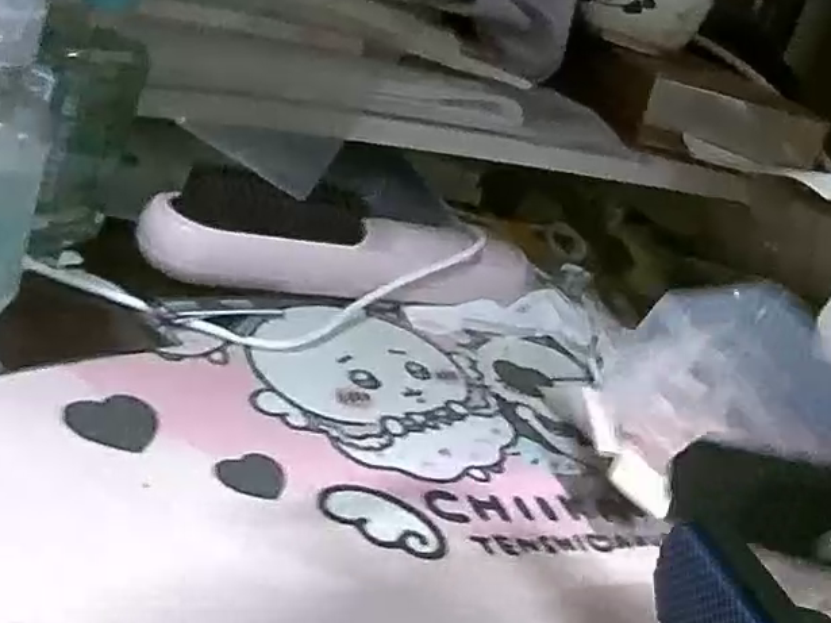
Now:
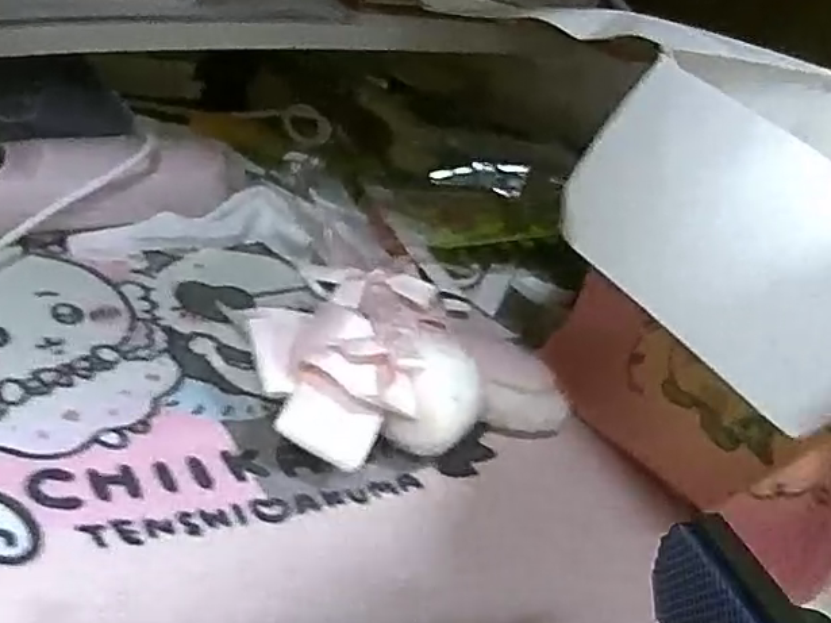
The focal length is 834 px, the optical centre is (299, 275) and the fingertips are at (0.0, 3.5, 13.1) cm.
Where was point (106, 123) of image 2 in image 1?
[429, 214]
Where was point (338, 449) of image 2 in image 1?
[652, 502]
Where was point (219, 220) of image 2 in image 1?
[519, 313]
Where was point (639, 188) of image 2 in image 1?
out of view
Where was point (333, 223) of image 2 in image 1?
[603, 329]
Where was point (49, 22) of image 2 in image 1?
[412, 121]
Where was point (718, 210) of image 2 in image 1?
out of view
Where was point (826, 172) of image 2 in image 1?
out of view
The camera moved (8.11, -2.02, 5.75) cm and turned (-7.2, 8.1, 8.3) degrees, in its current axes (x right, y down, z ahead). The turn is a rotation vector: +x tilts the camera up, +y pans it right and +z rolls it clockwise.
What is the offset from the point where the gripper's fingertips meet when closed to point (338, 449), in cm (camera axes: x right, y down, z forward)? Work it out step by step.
In image 1: (652, 502)
Lens distortion: too large to triangulate
Depth by eye ≈ 23.2 cm
Right of the camera = (x - centre x) * depth / focal length = (338 - 299) * 23.2 / 834 = 1.1 cm
Down from the camera = (y - centre y) * depth / focal length = (449 - 275) * 23.2 / 834 = 4.8 cm
From the fingertips = (right, down, depth) - fingertips = (1.1, 4.8, 23.2) - (0.0, 3.5, 13.1) = (1.1, 1.3, 10.1) cm
Is that point where the fingertips would close? no
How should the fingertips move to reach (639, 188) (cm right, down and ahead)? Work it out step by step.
In image 1: out of view, so can't triangulate
Depth by eye ≈ 23.9 cm
Right of the camera ≈ 10.4 cm
Down from the camera ≈ -2.7 cm
From the fingertips = (right, down, depth) - fingertips = (10.4, -2.7, 23.9) - (0.0, 3.5, 13.1) = (10.4, -6.2, 10.8) cm
Is that point where the fingertips would close? no
